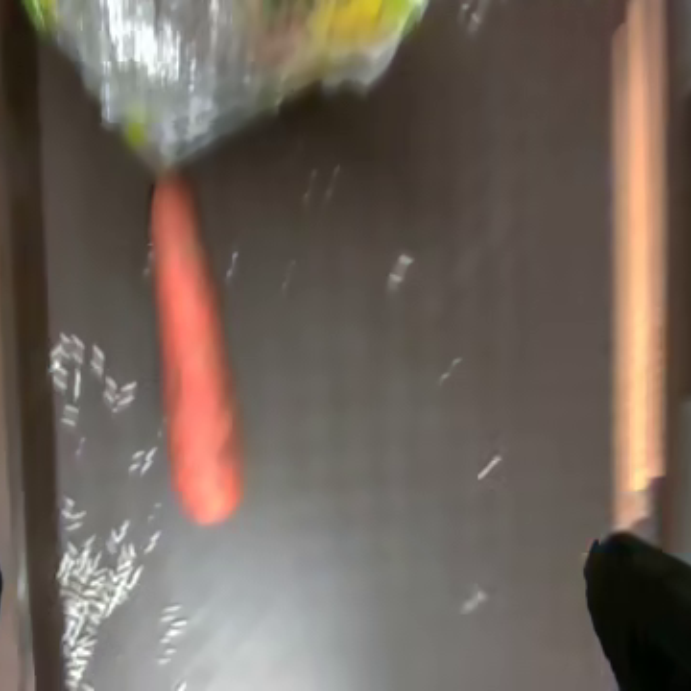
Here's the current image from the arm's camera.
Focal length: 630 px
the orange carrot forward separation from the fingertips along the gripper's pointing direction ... 142 mm
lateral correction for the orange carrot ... Left
